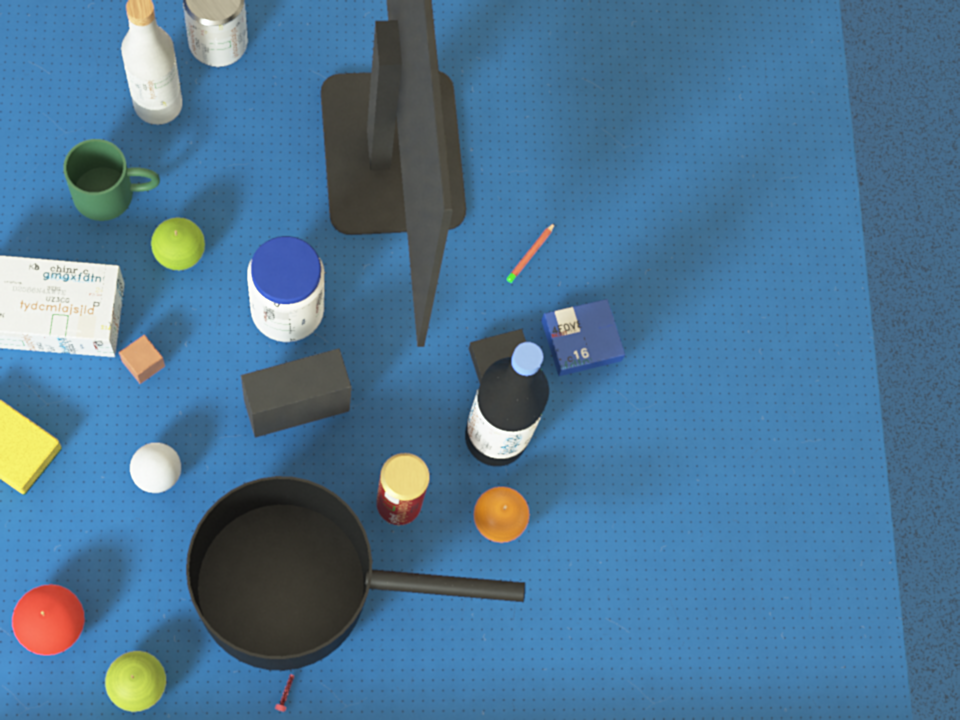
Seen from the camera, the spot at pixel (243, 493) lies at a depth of 1.8 m.
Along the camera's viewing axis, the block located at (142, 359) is 1.9 m out.
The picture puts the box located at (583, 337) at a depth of 2.0 m.
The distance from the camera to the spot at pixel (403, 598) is 1.9 m.
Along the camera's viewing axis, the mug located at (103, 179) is 2.0 m out.
